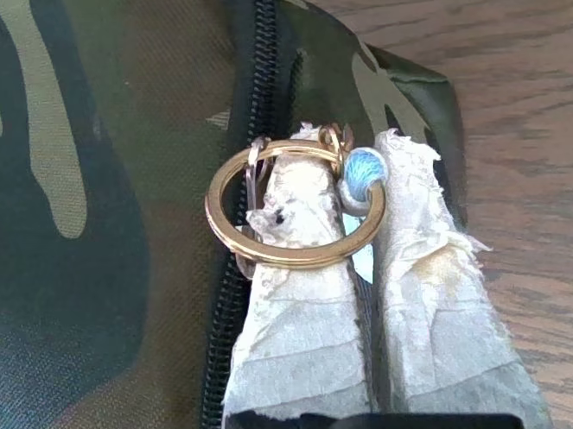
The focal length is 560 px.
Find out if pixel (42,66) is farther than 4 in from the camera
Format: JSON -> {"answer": true}
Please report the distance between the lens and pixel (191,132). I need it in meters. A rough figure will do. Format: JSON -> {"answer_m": 0.15}
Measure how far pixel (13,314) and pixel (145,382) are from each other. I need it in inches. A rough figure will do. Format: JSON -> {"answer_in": 2}
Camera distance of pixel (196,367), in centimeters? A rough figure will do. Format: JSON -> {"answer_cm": 14}
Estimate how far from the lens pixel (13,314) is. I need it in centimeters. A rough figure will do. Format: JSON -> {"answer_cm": 18}
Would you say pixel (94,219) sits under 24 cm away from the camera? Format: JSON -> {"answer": true}
